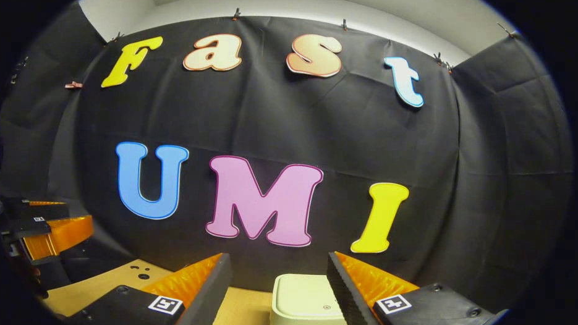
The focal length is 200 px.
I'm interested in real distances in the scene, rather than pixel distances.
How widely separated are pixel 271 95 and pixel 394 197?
57.1cm

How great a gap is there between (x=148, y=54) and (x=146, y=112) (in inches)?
12.86

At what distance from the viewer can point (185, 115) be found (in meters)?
0.590

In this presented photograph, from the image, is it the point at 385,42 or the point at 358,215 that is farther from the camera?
the point at 385,42

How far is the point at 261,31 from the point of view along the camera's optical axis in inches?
26.06

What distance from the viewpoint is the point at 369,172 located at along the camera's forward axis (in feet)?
2.020

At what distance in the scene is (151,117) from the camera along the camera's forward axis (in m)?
0.571

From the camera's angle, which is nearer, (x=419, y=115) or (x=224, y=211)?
(x=224, y=211)

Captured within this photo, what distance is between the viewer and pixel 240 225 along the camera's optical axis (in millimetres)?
598

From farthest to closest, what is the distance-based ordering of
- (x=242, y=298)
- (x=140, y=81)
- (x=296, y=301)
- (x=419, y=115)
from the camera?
1. (x=419, y=115)
2. (x=242, y=298)
3. (x=140, y=81)
4. (x=296, y=301)

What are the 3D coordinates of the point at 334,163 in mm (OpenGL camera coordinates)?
(142, -2, -614)

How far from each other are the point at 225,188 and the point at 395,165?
0.579 m

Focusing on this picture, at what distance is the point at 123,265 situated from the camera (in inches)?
21.50

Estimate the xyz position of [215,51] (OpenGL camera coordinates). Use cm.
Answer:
(-28.0, 50.4, -62.9)

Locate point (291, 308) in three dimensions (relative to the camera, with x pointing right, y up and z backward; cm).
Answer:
(1.0, -31.2, -27.7)

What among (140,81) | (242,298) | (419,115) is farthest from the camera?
(419,115)

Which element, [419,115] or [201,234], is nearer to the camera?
[201,234]

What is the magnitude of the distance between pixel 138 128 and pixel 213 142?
312 millimetres

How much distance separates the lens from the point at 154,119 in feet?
1.886

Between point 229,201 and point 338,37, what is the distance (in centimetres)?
87.5

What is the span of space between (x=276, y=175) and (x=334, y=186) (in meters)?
0.185

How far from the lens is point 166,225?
1.935ft

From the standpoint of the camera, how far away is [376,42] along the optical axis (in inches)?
27.86
